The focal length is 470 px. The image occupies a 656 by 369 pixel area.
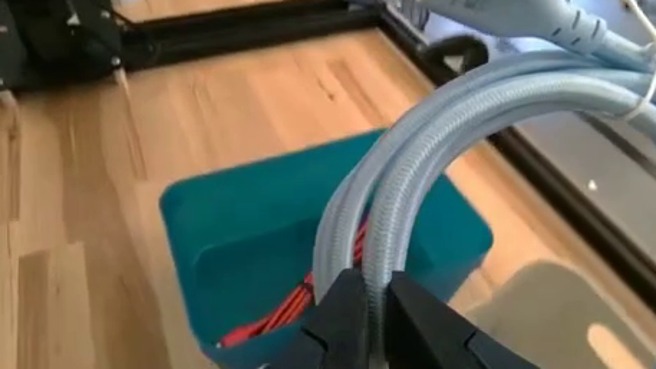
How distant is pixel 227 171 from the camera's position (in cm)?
30.9

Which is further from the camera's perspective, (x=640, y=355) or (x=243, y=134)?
(x=243, y=134)

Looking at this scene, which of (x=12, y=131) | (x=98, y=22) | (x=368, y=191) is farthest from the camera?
(x=98, y=22)

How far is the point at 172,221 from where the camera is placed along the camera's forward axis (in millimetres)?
303

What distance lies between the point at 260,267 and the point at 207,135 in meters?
0.16

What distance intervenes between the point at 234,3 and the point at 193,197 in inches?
15.53

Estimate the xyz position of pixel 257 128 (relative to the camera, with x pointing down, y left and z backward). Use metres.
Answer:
(-0.053, 0.067, -0.449)

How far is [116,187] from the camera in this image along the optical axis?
1.277ft

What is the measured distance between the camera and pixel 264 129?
0.45 m

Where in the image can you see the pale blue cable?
(543,109)

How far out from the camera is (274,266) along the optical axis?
33.3cm

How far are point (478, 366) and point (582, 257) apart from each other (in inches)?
13.24

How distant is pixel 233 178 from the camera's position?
1.026 ft

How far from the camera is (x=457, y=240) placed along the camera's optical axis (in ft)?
1.04

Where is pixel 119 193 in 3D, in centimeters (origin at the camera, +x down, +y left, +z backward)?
(0.7, 17.1, -38.4)

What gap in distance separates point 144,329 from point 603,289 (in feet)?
1.05

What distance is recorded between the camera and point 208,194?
31.1 cm

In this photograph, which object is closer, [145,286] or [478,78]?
[478,78]
